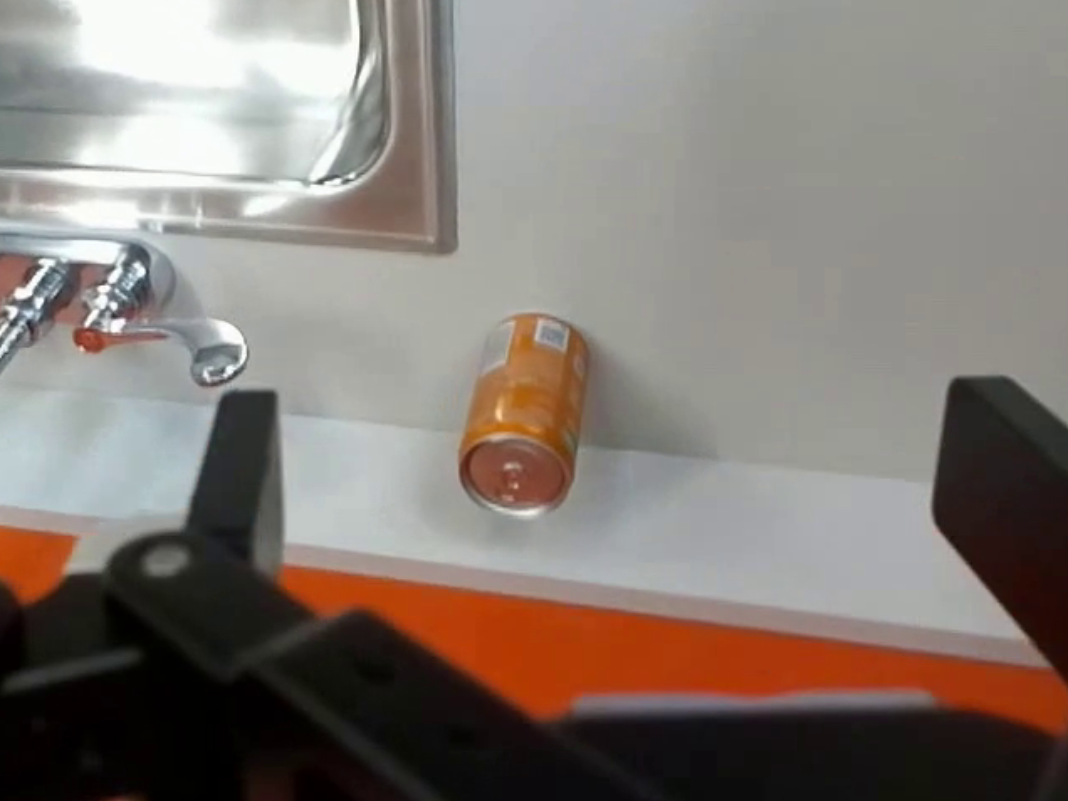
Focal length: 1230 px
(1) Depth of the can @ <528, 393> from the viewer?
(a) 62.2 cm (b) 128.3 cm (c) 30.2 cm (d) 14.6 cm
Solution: a
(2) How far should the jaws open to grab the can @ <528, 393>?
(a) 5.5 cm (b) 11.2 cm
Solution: a
